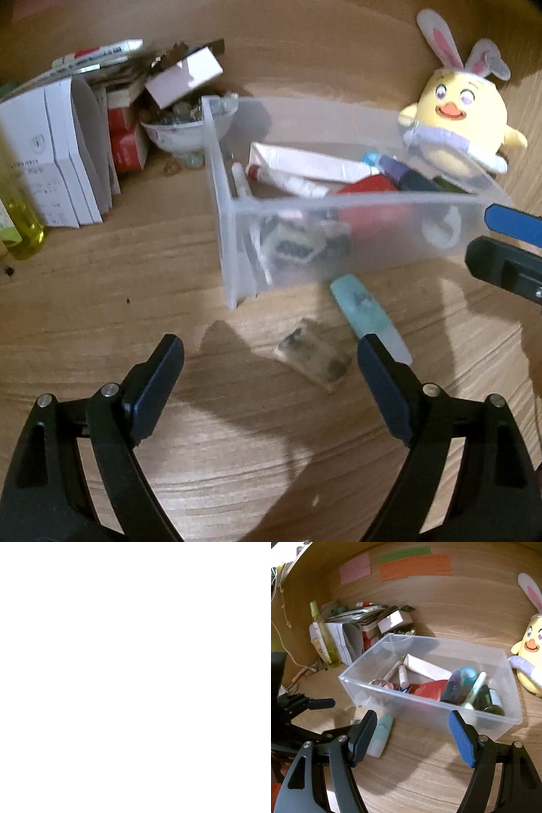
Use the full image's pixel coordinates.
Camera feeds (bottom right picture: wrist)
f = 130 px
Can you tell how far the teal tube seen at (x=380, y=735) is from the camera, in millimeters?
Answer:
173mm.
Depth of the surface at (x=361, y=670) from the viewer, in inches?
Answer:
9in.
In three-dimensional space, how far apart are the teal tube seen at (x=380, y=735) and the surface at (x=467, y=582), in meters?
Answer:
0.37m.
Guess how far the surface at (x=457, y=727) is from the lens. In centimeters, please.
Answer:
9cm.
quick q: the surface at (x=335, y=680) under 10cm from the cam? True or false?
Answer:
False.
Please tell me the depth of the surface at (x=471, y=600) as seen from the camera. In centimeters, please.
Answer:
25cm.
